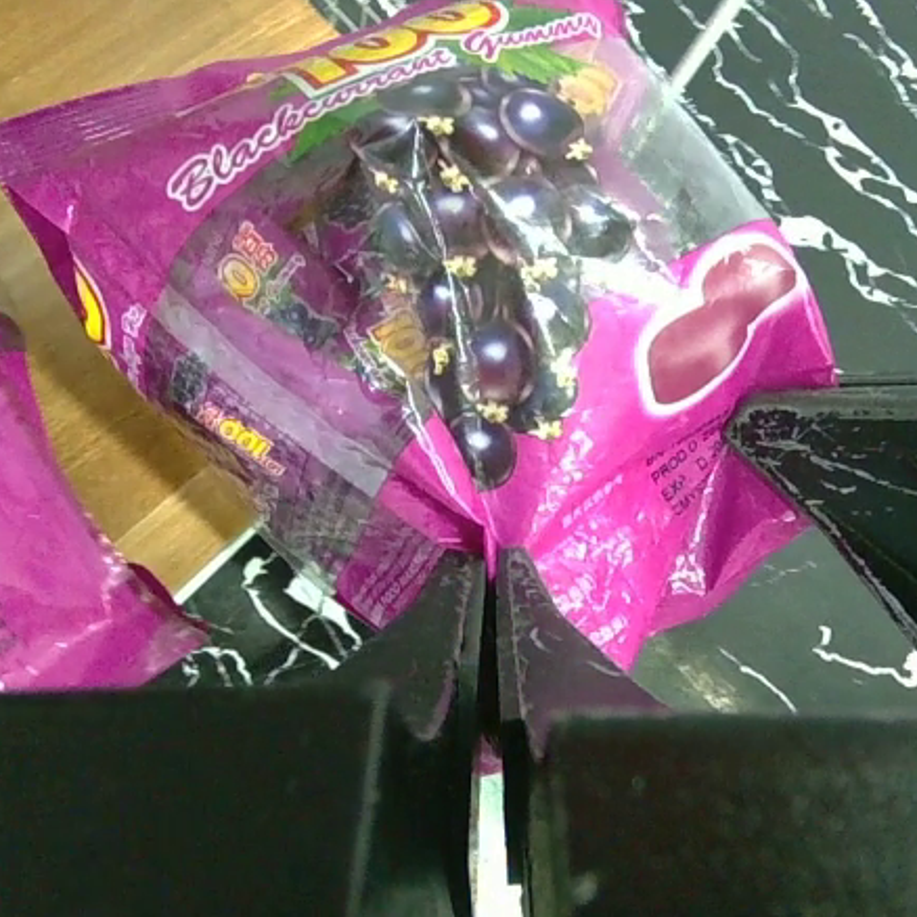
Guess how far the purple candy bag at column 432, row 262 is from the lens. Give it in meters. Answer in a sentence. The distance between the lens and the purple candy bag at column 432, row 262 is 0.133 meters.
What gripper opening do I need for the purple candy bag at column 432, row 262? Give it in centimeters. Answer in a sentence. Measured across, the purple candy bag at column 432, row 262 comes to 11.2 centimeters.
